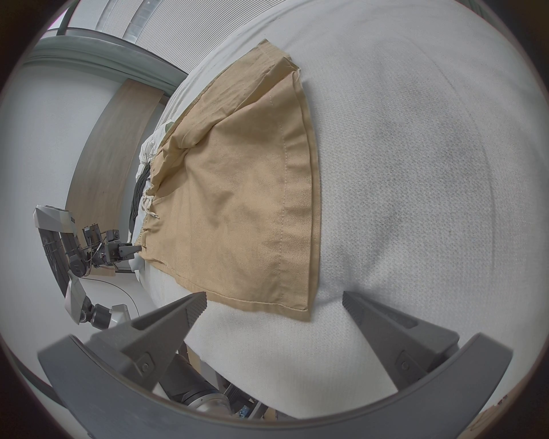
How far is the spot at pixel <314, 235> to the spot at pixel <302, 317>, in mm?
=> It's about 55 millimetres.
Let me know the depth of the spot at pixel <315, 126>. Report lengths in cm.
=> It's 9.8 centimetres away.
